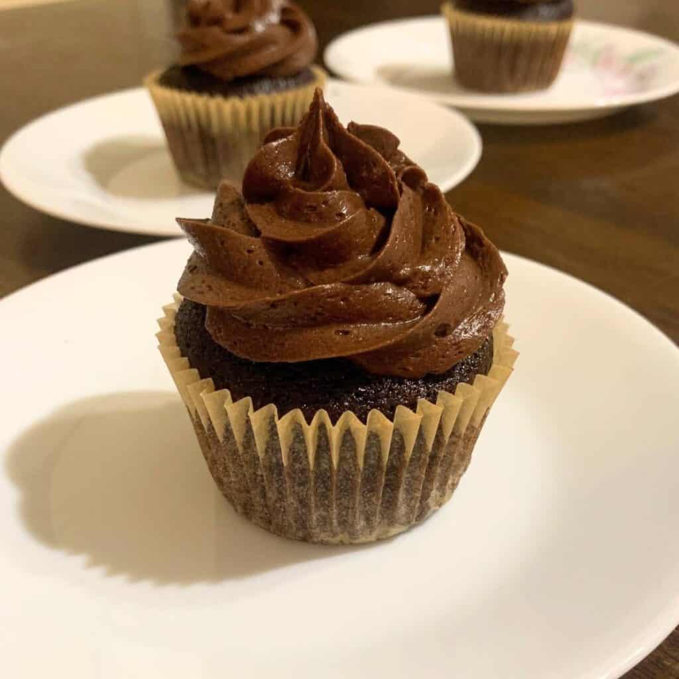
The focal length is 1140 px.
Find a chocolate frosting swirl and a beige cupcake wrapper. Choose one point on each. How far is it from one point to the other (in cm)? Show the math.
Chocolate frosting swirl: at (343, 258), depth ≈ 21.4 cm
Beige cupcake wrapper: at (336, 455), depth ≈ 22.1 cm
Gap across the image ≈ 3.8 cm
Depth gap = 22.1 - 21.4 = 0.7 cm
Distance = √(gap across the image² + depth gap²) = √(3.8² + 0.7²) = 3.9 cm
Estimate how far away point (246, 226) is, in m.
0.222
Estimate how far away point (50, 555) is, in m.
0.223
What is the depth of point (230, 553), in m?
0.229
